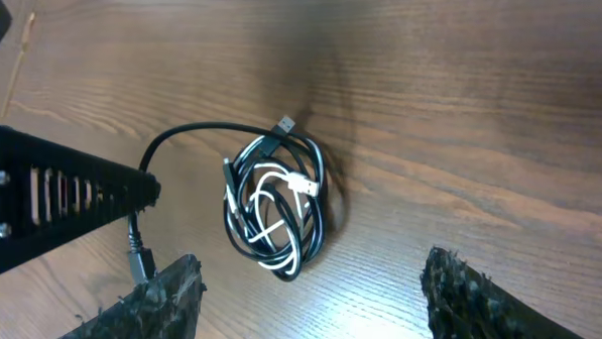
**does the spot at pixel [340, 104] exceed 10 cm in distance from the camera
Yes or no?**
Yes

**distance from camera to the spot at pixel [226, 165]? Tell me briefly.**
Somewhere near 32.5 cm.

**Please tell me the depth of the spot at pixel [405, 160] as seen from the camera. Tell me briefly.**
The depth is 26.7 cm.

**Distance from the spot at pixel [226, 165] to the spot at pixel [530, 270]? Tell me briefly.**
I get 26.2 cm.

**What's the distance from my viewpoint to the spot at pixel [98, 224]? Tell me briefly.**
Around 15.6 cm.

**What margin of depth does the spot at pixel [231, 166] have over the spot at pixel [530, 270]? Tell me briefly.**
I'd say 11.2 cm.

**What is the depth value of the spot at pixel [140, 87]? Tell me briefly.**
The camera is 47.6 cm from the spot at pixel [140, 87].

